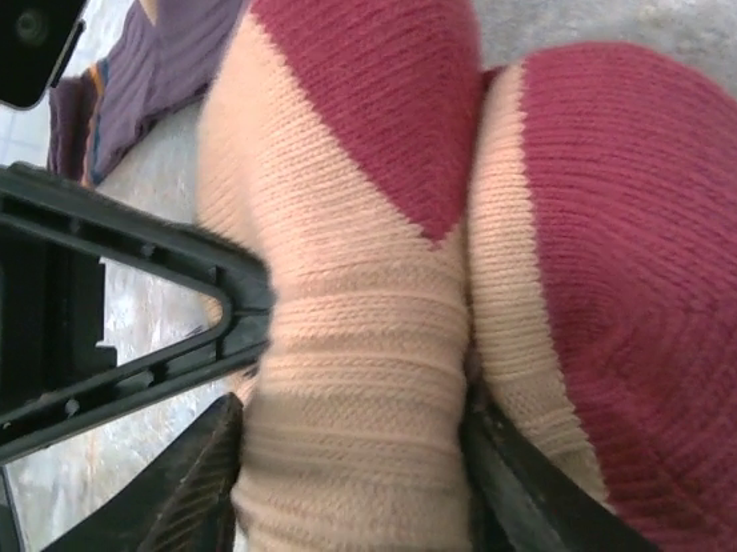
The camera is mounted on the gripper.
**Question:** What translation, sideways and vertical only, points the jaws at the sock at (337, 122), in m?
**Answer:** left by 0.002; up by 0.053

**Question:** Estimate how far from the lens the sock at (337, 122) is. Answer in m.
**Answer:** 0.079

